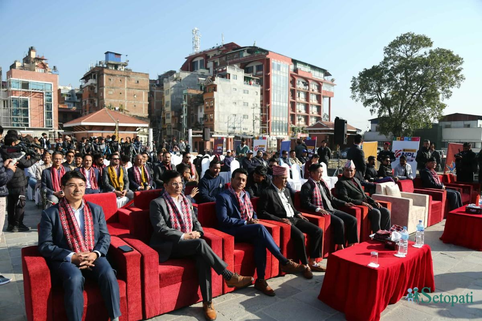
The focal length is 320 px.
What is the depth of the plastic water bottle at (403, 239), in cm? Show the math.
Endpoints: (405, 226), (402, 256)
Physical span ≈ 29.3 cm
Span in pixels = √((405 - 402)² + (256 - 226)²) = 30 px
Distance from the camera = focal length · physical span / span in pixels = 320 · 29.3 / 30 = 312.5 cm
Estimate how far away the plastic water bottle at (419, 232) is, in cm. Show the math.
Endpoints: (421, 220), (417, 248)
Physical span ≈ 29.4 cm
Span in pixels = √((421 - 417)² + (248 - 220)²) = 28 px
Distance from the camera = focal length · physical span / span in pixels = 320 · 29.4 / 28 = 336.0 cm
